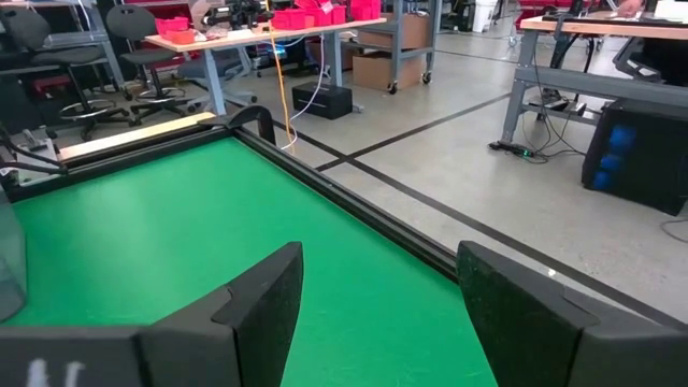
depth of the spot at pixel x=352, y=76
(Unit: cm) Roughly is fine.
402 cm
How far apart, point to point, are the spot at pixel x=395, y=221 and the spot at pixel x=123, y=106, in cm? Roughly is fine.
364 cm
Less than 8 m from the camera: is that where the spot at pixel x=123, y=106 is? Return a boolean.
true
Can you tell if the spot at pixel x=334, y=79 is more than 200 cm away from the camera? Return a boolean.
true
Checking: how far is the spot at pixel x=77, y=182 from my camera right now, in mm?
539 mm
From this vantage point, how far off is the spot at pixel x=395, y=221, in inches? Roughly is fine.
16 in
